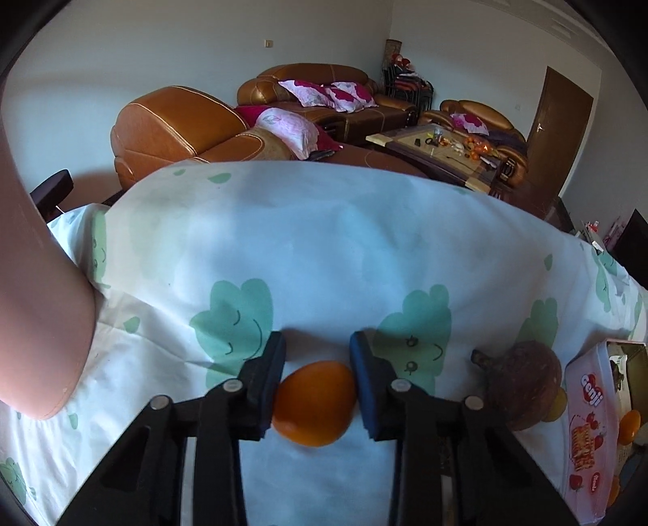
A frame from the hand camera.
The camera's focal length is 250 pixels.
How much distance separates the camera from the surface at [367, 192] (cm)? Roughly 11.9 cm.
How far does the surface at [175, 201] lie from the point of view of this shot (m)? Roughly 0.115 m.
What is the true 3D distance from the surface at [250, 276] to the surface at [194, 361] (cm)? Roughly 5.8 cm.
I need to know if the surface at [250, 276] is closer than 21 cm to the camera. Yes.
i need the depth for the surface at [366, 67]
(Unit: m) Roughly 2.571 m.
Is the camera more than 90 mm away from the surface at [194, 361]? Yes.
